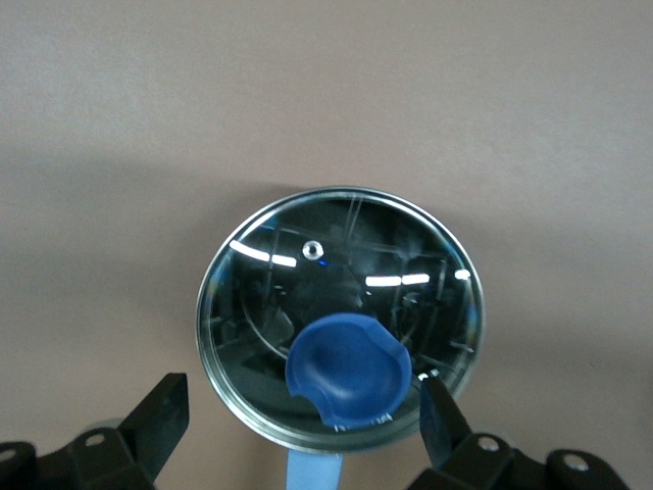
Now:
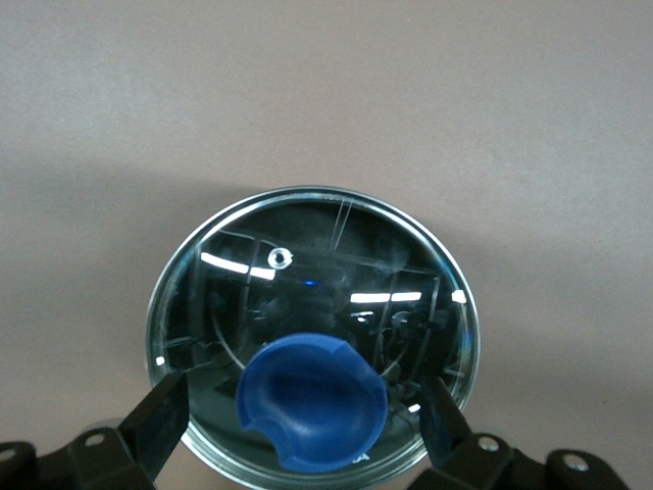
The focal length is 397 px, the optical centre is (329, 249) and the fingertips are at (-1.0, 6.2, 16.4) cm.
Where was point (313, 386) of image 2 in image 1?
[348, 357]
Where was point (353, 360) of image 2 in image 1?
[382, 334]
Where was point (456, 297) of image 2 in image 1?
[458, 275]
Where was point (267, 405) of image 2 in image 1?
[311, 374]
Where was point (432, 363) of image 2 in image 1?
[439, 336]
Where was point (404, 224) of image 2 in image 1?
[417, 216]
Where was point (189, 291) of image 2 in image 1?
[234, 281]
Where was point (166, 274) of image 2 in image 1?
[213, 266]
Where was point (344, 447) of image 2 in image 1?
[375, 406]
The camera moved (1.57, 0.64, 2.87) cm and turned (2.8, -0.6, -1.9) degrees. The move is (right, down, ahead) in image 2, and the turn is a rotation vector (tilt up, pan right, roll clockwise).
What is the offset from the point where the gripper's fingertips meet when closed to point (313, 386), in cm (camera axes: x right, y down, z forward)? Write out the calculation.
Same point in image 1: (348, 357)
Lens distortion: small
Without the rotation = (348, 357) rotated by (-2.8, 0.6, 1.9) degrees = (349, 379)
Disparity in x = 349 - 313 = 36 px
Pixels from centre = 349 - 329 = 20 px
Depth = (focal length * move right - pixels from centre * move ahead) / disparity = (397 * 1.57 - 20 * 2.87) / 36 = (623.29 - 57.4) / 36 = 565.89 / 36 = 15.7 cm
Right of the camera = (x - centre x) * depth / focal length = (313 - 329) * 15.7 / 397 = -0.6 cm
Down from the camera = (y - centre y) * depth / focal length = (386 - 249) * 15.7 / 397 = 5.4 cm
From the fingertips = (right, down, depth) - fingertips = (-0.6, 5.4, 15.7) - (-1.0, 6.2, 16.4) = (0.4, -0.8, -0.7) cm
Between the fingers? yes
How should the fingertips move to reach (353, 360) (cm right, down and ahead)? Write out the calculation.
Same point in image 1: (382, 334)
Lens distortion: small
Without the rotation = (382, 334) rotated by (-2.8, 0.6, 1.9) degrees = (384, 356)
Disparity in x = 384 - 353 = 31 px
Pixels from centre = 384 - 329 = 55 px
Depth = (focal length * move right - pixels from centre * move ahead) / disparity = (397 * 1.57 - 55 * 2.87) / 31 = (623.29 - 157.85) / 31 = 465.44 / 31 = 15.0 cm
Right of the camera = (x - centre x) * depth / focal length = (353 - 329) * 15.0 / 397 = 0.9 cm
Down from the camera = (y - centre y) * depth / focal length = (360 - 249) * 15.0 / 397 = 4.2 cm
From the fingertips = (right, down, depth) - fingertips = (0.9, 4.2, 15.0) - (-1.0, 6.2, 16.4) = (1.9, -2.0, -1.4) cm
Between the fingers? no
